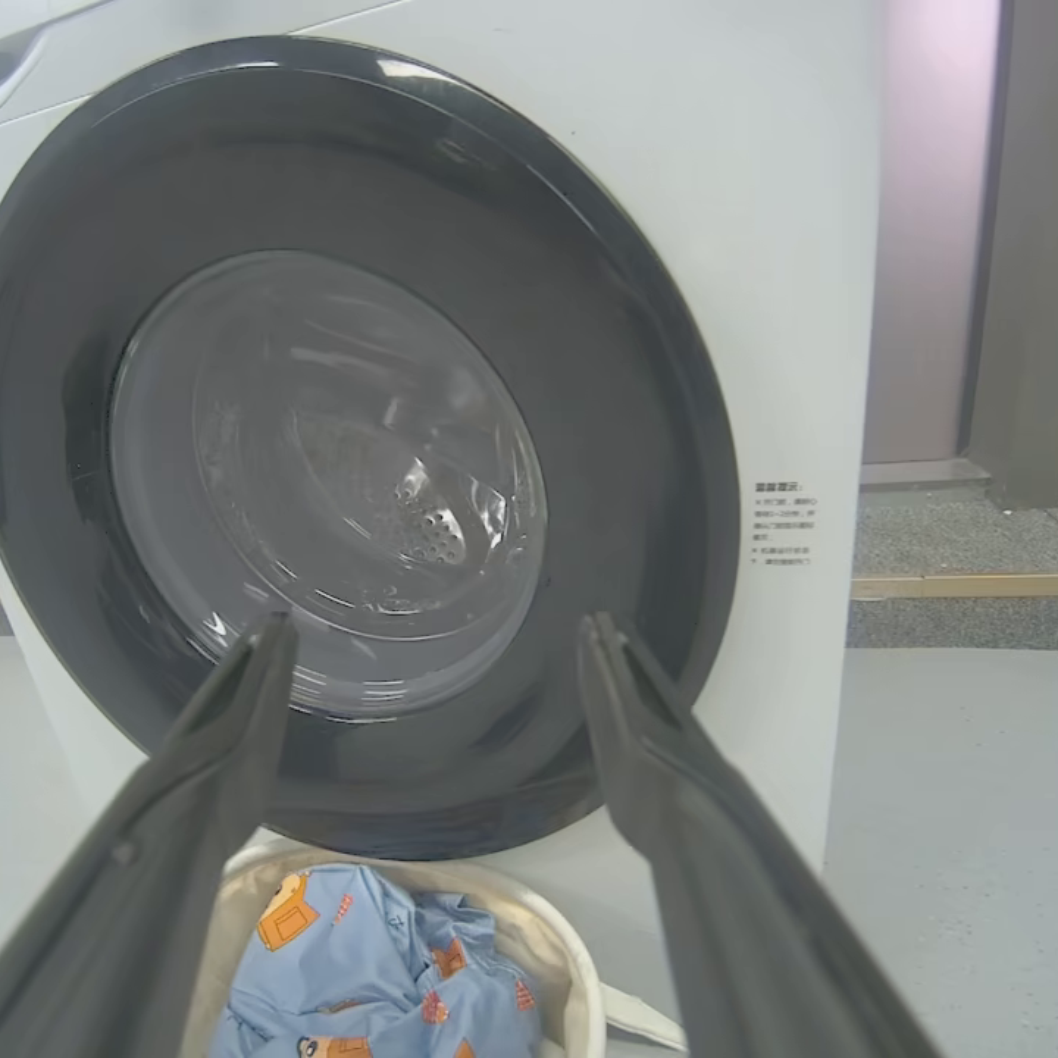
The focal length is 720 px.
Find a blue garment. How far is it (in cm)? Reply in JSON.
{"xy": [375, 974], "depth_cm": 43.0}
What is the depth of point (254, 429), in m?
0.48
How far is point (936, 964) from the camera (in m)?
0.59
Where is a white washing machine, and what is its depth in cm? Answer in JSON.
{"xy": [375, 288], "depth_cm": 39.2}
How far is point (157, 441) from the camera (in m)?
0.50
